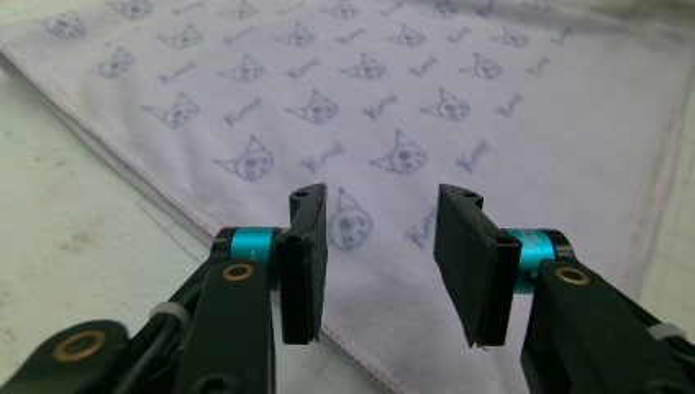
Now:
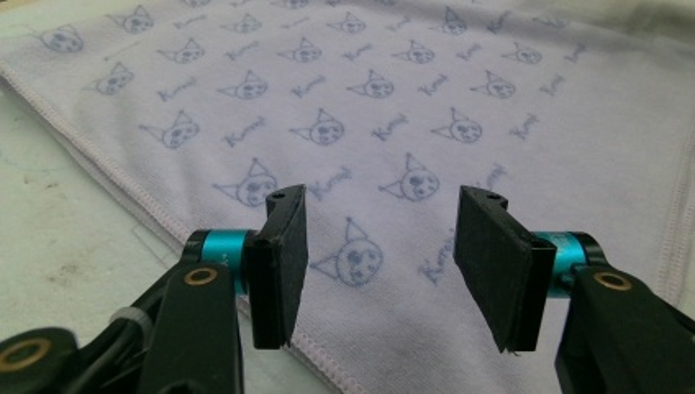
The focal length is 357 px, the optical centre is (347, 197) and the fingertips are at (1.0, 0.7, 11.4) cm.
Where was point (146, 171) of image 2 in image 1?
[150, 149]
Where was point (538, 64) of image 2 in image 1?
[525, 47]
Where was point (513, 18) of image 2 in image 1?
[502, 3]
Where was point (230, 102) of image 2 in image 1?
[228, 84]
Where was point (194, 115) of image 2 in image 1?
[193, 97]
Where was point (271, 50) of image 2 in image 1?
[267, 34]
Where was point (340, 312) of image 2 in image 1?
[332, 273]
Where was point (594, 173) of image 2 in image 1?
[574, 147]
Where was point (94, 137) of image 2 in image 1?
[99, 117]
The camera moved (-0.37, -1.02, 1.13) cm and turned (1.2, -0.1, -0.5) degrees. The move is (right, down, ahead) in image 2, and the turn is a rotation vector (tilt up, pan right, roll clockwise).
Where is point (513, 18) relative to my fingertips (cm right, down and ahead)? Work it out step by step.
Match in image 1: (502, 3)
Lens distortion: small, but the shift is too small to rely on once the turn is undone
Depth ≈ 28.2 cm
Right of the camera ≈ 13.3 cm
Down from the camera ≈ -14.2 cm
From the fingertips = (right, down, depth) - fingertips = (13.3, -14.2, 28.2) - (1.0, 0.7, 11.4) = (12.3, -14.9, 16.8) cm
Between the fingers? no
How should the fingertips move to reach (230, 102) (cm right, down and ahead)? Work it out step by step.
Match in image 1: (228, 84)
Lens distortion: small
Corrected for the turn = (228, 84) rotated by (-1.2, 0.1, 0.5) degrees = (230, 91)
Shift in y = 91 - 102 = -11 px
Pixels from centre = 91 - 197 = -106 px
Depth = (focal length · move down - pixels from centre · move ahead) / shift = (357 · (-1.02) - (-106) · 1.13) / (-11) = (-364.14 - (-119.78)) / (-11) = -244.36 / (-11) = 22.2 cm
Right of the camera = (x - centre x) · depth / focal length = (230 - 347) · 22.2 / 357 = -7.3 cm
Down from the camera = (y - centre y) · depth / focal length = (102 - 197) · 22.2 / 357 = -5.9 cm
From the fingertips = (right, down, depth) - fingertips = (-7.3, -5.9, 22.2) - (1.0, 0.7, 11.4) = (-8.3, -6.6, 10.8) cm
Between the fingers? no
